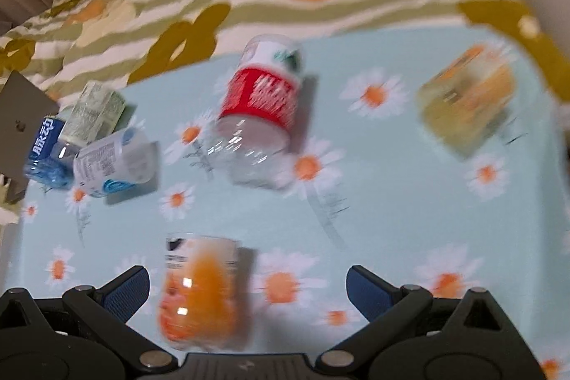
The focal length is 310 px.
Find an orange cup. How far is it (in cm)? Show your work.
Position in the image: (199, 293)
Opposite edges: (163, 290), (235, 291)
Size in the image = sqrt((235 - 163)^2 + (291 - 290)^2) = 72 px
Actual size: about 5.2 cm
Depth = focal length * actual size / size in the image = 310 * 5.2 / 72 = 22.4 cm
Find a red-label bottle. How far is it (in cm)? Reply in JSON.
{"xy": [262, 106], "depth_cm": 22.8}
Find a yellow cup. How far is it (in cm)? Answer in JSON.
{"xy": [466, 100], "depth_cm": 17.2}
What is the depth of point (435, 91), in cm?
18.9
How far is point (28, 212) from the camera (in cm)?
39.5
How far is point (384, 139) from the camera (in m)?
0.243
